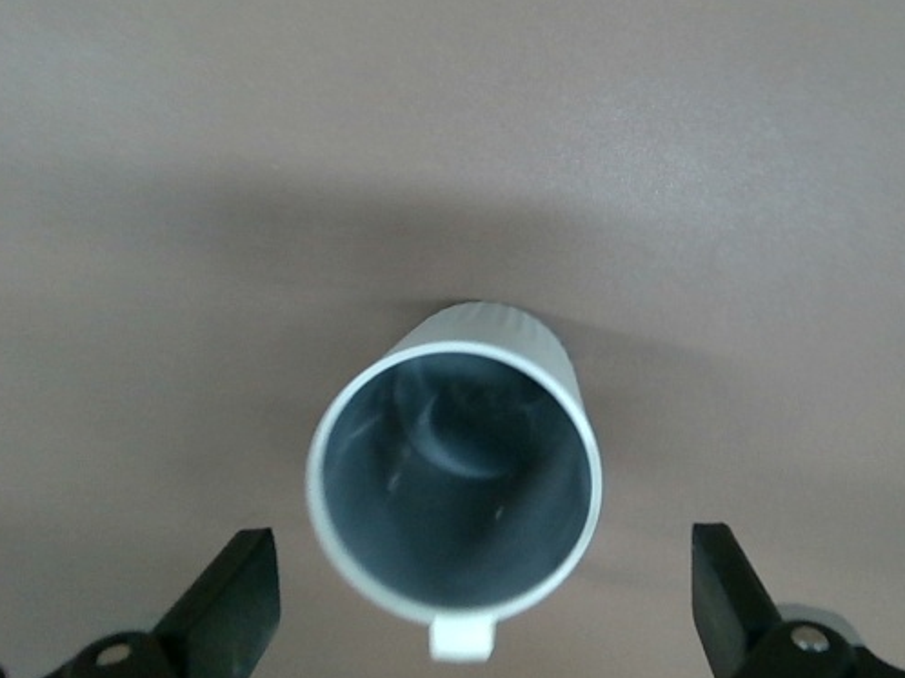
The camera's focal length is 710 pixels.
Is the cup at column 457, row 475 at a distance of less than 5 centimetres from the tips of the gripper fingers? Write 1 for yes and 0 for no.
0
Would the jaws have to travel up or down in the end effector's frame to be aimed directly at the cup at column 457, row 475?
down
